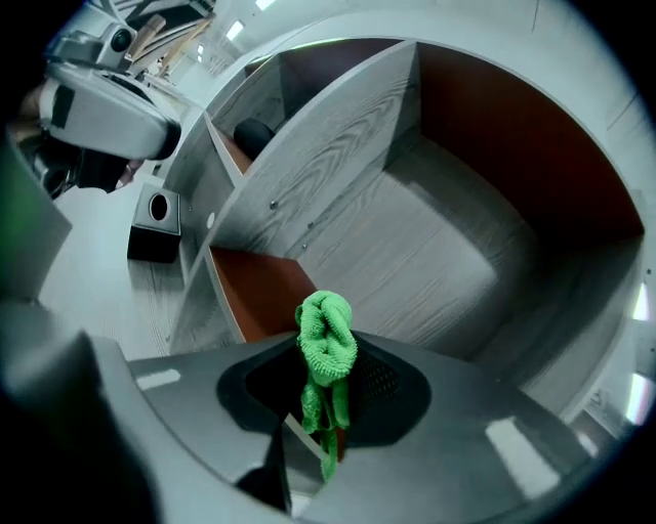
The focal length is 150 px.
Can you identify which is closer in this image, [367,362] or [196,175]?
[367,362]

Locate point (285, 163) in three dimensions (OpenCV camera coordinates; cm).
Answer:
(-3.3, -7.5, 10.9)

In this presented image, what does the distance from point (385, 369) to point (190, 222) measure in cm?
70.2

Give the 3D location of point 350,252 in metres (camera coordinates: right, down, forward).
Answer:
(0.029, -0.008, 0.202)

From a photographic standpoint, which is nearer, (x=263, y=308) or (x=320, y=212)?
(x=263, y=308)

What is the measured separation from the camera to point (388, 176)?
189 mm

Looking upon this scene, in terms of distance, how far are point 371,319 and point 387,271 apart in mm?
63

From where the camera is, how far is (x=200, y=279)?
13.9 cm

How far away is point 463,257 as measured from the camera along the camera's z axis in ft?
0.469

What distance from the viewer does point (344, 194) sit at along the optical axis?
188 mm

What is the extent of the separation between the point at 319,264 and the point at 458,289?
179 millimetres

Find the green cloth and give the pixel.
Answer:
(326,353)

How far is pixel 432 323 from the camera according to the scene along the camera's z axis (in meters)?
0.150

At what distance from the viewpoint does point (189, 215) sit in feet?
1.569

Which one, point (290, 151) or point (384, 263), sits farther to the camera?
point (384, 263)

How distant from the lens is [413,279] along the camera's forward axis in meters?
0.166

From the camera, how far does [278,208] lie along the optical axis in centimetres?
14.0

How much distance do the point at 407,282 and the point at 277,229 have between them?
0.159 meters
